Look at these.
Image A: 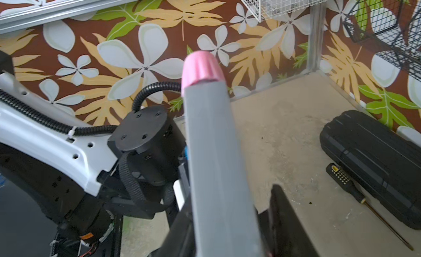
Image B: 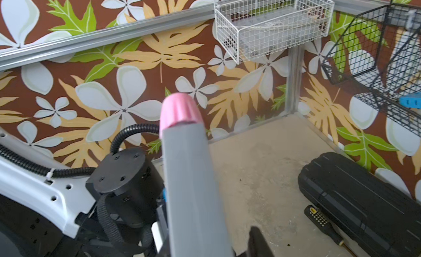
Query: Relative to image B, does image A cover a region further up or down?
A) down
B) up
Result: A) down
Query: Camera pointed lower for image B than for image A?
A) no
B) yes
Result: A) no
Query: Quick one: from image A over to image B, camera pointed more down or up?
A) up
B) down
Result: A) up
